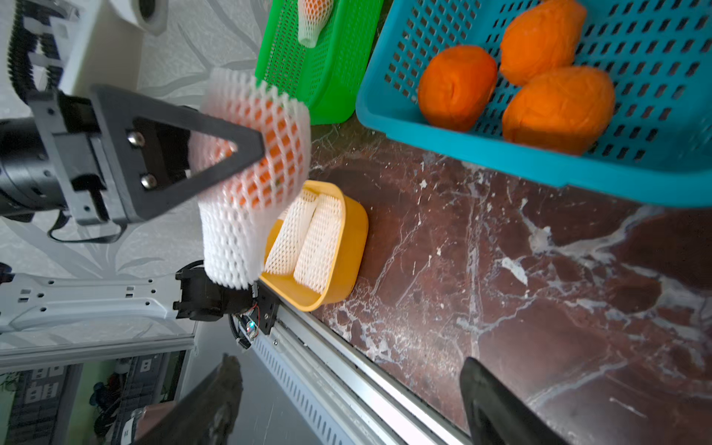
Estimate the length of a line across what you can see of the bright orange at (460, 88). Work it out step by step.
Real size ~ 6.6 cm
Edges: (424, 71), (487, 101)
Size in pixels = sqrt((487 - 424)**2 + (101 - 71)**2) = 70 px
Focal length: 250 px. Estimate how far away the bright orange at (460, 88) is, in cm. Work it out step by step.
Depth = focal length * real size / size in pixels = 250 * 6.6 / 70 = 23.6 cm
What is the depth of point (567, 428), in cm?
19.1
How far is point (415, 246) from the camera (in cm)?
30.5
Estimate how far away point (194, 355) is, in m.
0.731
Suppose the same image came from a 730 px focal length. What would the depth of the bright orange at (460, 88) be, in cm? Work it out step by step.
Depth = focal length * real size / size in pixels = 730 * 6.6 / 70 = 68.8 cm
